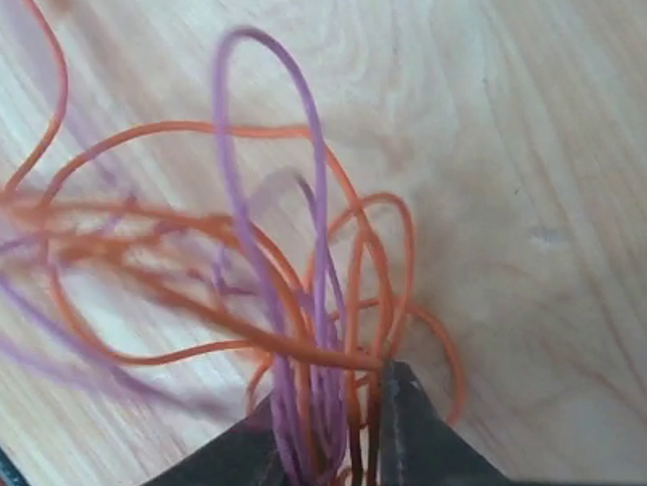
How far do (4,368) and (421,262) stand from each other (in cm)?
14.0

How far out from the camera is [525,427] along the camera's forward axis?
148 millimetres

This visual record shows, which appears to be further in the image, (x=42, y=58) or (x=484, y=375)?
(x=42, y=58)

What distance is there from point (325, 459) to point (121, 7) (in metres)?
0.105

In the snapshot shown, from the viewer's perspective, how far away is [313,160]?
148 millimetres

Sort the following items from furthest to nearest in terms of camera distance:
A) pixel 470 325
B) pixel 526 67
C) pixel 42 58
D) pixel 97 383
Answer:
pixel 97 383, pixel 42 58, pixel 470 325, pixel 526 67

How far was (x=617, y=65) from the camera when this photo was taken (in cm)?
11.9

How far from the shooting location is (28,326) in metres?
0.203

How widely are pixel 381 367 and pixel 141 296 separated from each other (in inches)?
2.93

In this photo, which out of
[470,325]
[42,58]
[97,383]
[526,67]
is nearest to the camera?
[526,67]

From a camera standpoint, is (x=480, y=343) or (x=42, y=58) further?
(x=42, y=58)

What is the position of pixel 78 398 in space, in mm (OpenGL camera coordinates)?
(-71, -45, -204)

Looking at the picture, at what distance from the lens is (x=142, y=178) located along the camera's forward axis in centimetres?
16.9

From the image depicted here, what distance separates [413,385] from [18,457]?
16.0 centimetres

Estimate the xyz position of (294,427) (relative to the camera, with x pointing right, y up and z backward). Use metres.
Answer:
(-0.004, -0.028, -0.102)

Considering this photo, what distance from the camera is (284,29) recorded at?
0.143m

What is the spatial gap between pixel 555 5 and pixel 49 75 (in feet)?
0.380

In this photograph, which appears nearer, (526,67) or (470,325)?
(526,67)

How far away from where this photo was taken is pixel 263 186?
15.6 cm

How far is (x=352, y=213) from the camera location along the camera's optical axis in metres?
0.148

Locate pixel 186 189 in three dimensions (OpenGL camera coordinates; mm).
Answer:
(-31, 12, -165)

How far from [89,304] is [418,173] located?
0.101m

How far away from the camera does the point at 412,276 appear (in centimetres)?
14.8
